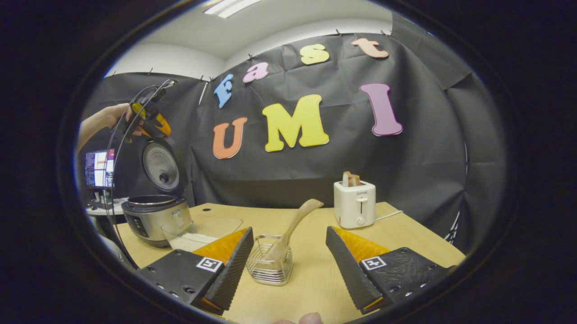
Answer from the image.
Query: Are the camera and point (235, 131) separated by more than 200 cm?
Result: No.
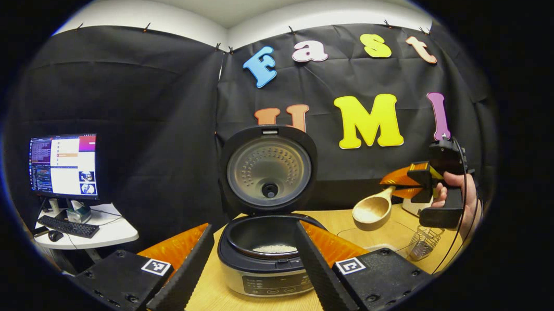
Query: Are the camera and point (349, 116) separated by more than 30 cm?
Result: Yes.
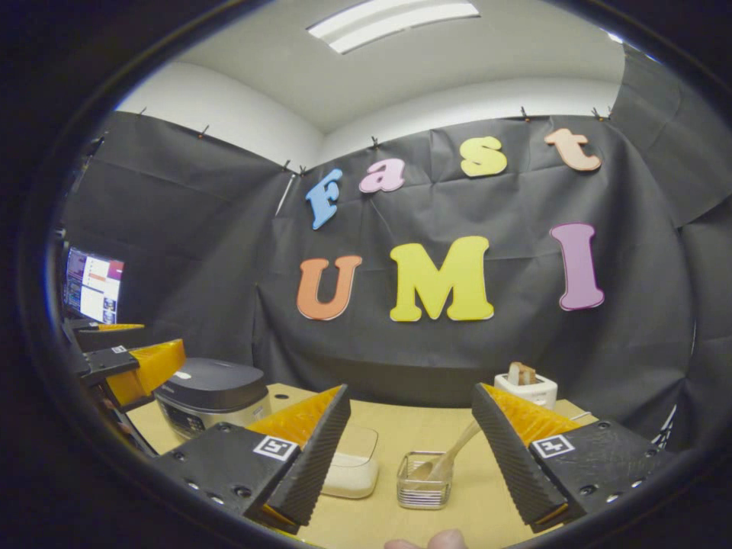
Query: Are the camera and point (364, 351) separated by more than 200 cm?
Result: No.
